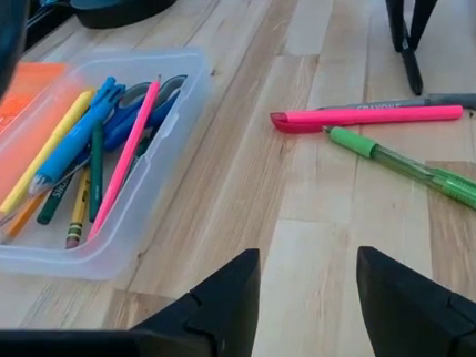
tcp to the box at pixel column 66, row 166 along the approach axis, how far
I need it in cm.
14.6 centimeters from the fingertips.
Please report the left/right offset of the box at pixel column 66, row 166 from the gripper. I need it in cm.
15.8 centimeters left or so.
